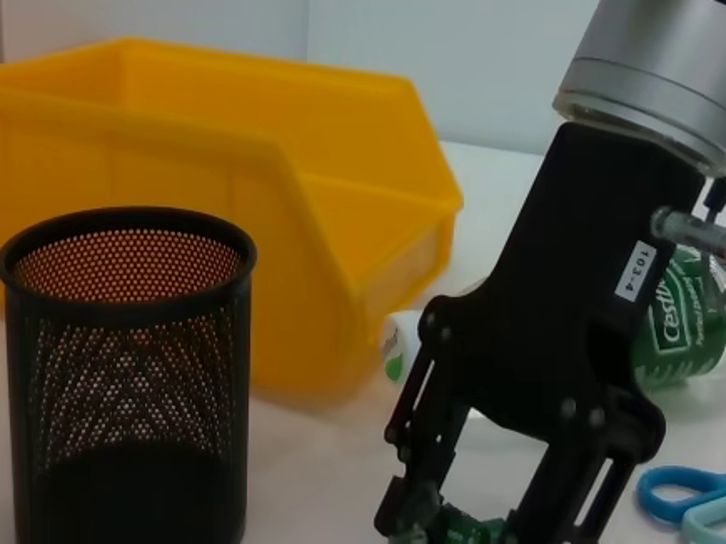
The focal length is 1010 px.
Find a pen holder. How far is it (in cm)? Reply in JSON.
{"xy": [131, 377], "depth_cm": 30.7}
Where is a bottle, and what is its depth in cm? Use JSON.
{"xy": [691, 309], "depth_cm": 44.0}
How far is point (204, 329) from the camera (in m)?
0.310
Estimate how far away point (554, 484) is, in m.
0.274
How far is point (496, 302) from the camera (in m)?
0.290
